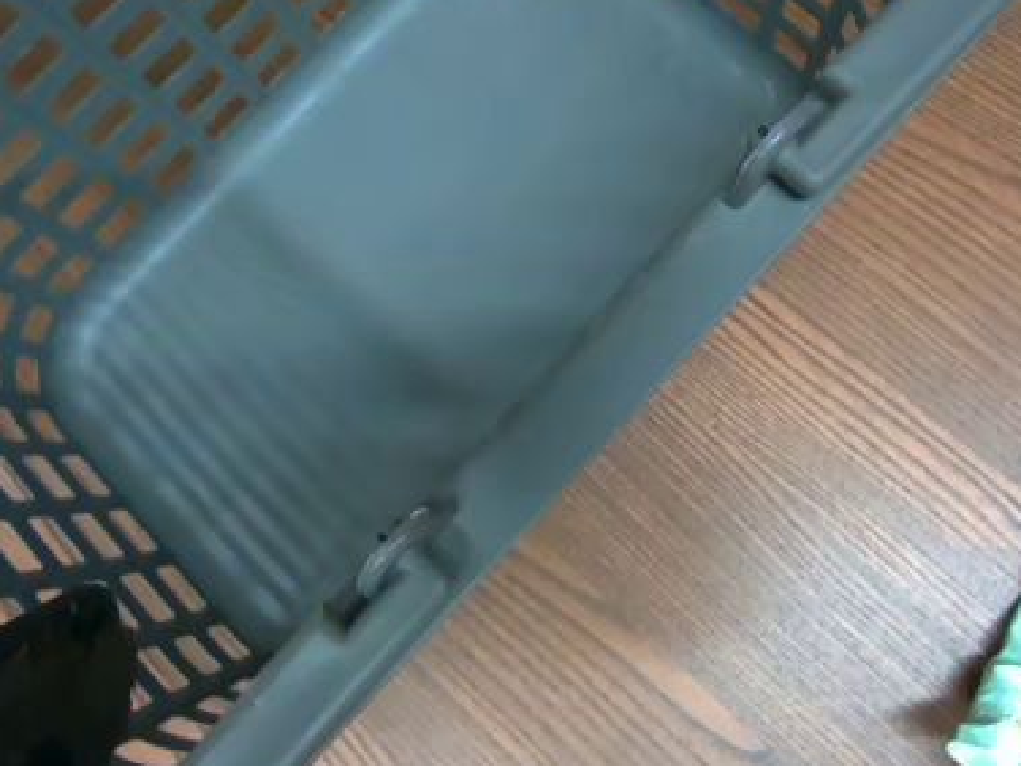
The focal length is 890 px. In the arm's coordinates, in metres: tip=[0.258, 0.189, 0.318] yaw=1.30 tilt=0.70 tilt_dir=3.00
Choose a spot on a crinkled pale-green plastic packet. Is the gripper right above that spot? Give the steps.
Crinkled pale-green plastic packet: at (1016, 745)
Where the gripper would land: (634, 568)
Gap right in the image ≈ 0.151 m
Gap up in the image ≈ -0.065 m
Image right, in the arm's axes = (cos(yaw), sin(yaw)) = (cos(1.30), sin(1.30)) = (0.267, 0.964)
Image up, in the arm's axes = (-sin(yaw), cos(yaw)) = (-0.964, 0.267)
Move = gap right × image right + gap up × image up = 0.151 × (0.267, 0.964) + (-0.065) × (-0.964, 0.267) = (0.103, 0.128) m
New position = tip + move = (0.258, 0.189) + (0.103, 0.128) = (0.361, 0.317) m
Distance to move = √(0.103² + 0.128²) = 0.164 m
Lined up (within 0.02 m)? 0.164 ≥ 0.02, so no
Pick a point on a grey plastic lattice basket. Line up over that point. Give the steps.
Grey plastic lattice basket: at (264, 158)
Where the gripper would land: (634, 568)
Gap right in the image ≈ -0.187 m
Gap up in the image ≈ 0.199 m
Image right, in the arm's axes = (cos(yaw), sin(yaw)) = (cos(1.30), sin(1.30)) = (0.267, 0.964)
Image up, in the arm's axes = (-sin(yaw), cos(yaw)) = (-0.964, 0.267)
Move = gap right × image right + gap up × image up = -0.187 × (0.267, 0.964) + 0.199 × (-0.964, 0.267) = (-0.242, -0.127) m
New position = tip + move = (0.258, 0.189) + (-0.242, -0.127) = (0.016, 0.062) m
Distance to move = √((-0.242)² + (-0.127)²) = 0.273 m
Already lined up (within 0.02 m)? 0.273 ≥ 0.02, so no
